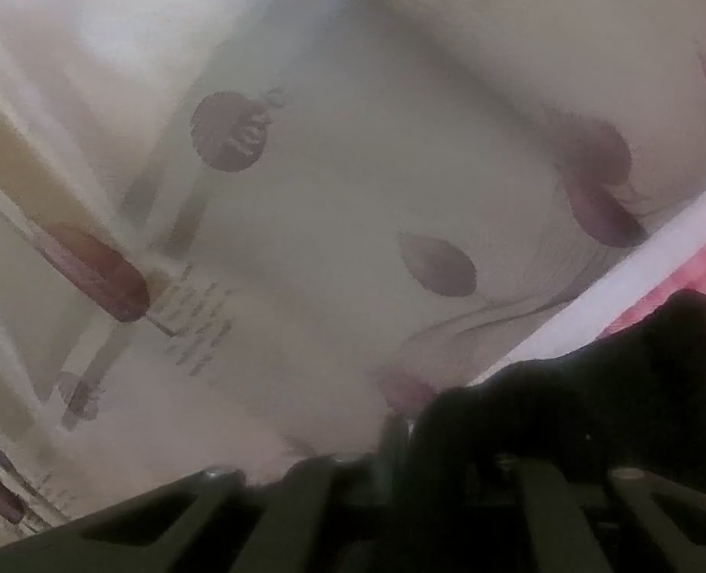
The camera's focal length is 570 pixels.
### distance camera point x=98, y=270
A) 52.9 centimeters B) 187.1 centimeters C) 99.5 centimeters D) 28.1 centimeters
A)

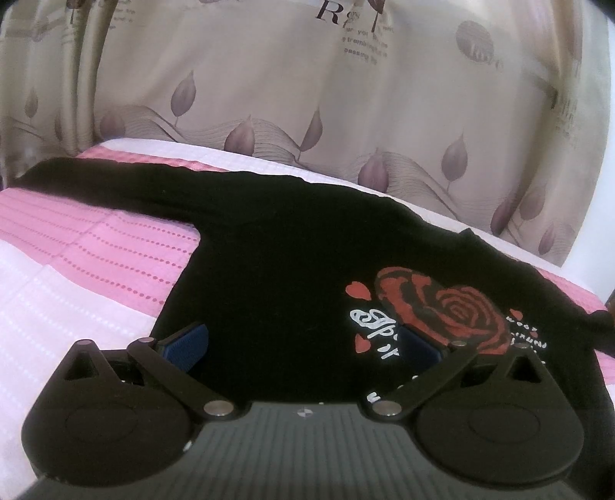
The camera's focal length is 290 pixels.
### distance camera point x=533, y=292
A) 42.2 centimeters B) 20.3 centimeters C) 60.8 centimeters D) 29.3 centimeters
D)

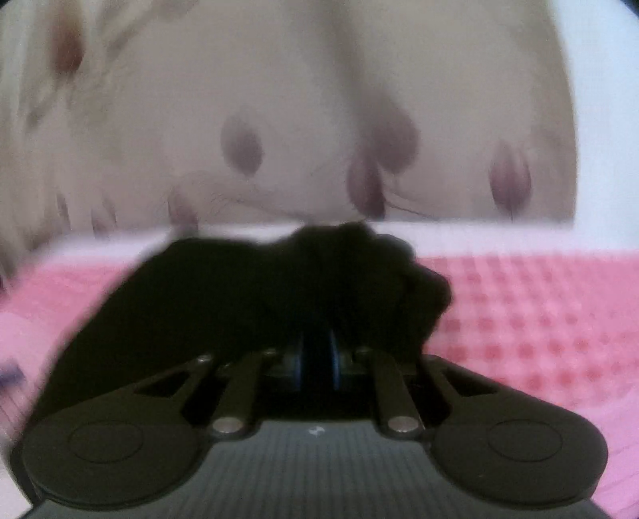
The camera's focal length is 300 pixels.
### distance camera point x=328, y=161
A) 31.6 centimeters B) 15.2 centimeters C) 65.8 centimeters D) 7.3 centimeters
A)

